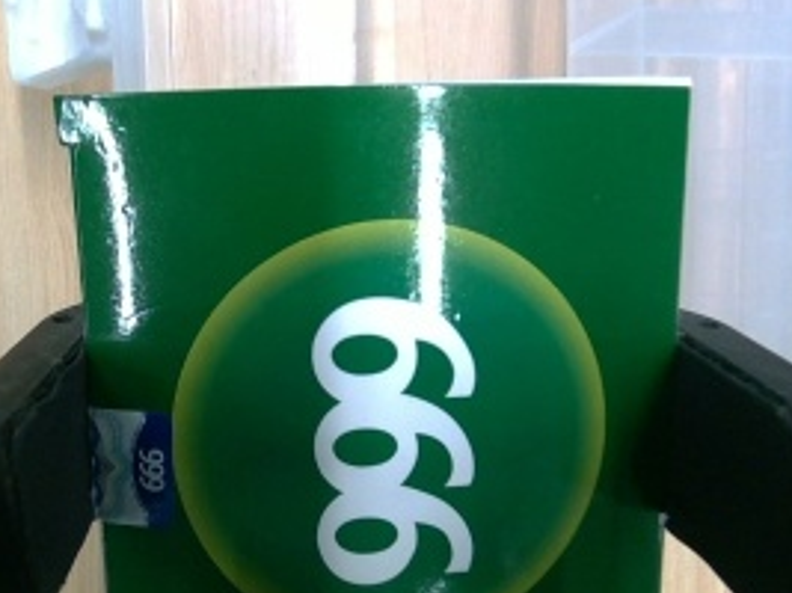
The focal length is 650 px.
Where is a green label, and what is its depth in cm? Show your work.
Pixel: (390, 404)
Edge pixels: (176, 432), (603, 432)
Size in pixels = 603 - 176 = 427 px
Actual size ≈ 5.4 cm
Distance = focal length * actual size / size in pixels = 650 * 5.4 / 427 = 8.2 cm
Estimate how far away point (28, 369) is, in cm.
7.6
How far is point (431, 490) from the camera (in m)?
0.08
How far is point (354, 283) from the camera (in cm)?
7.8
